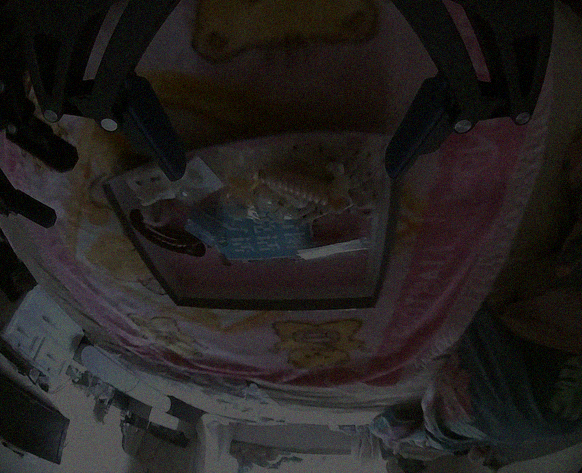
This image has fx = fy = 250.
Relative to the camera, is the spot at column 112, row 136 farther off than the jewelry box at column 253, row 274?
nope
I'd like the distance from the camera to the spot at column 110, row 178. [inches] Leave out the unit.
8.2
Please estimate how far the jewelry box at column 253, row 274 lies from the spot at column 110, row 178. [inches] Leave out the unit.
8.8
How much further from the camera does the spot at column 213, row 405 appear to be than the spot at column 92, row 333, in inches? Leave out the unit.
17.3
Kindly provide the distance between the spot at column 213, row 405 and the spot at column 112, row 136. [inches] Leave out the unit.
58.1
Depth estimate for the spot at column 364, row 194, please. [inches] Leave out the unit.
8.5
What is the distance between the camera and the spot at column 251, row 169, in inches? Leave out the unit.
8.4
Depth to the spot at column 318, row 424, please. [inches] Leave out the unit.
80.2
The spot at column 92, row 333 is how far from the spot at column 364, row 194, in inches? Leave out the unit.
43.2
